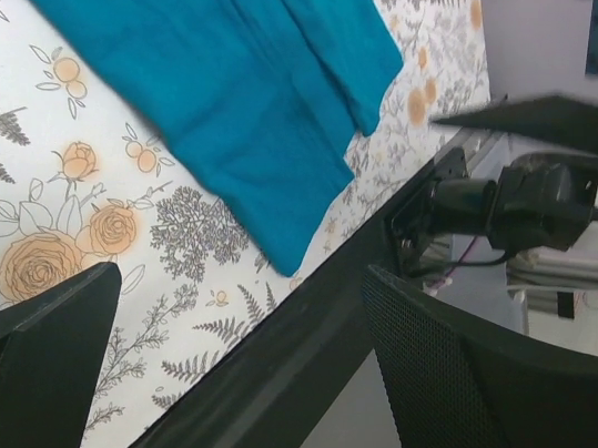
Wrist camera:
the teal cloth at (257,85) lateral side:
Right
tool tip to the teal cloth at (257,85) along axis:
6.9 in
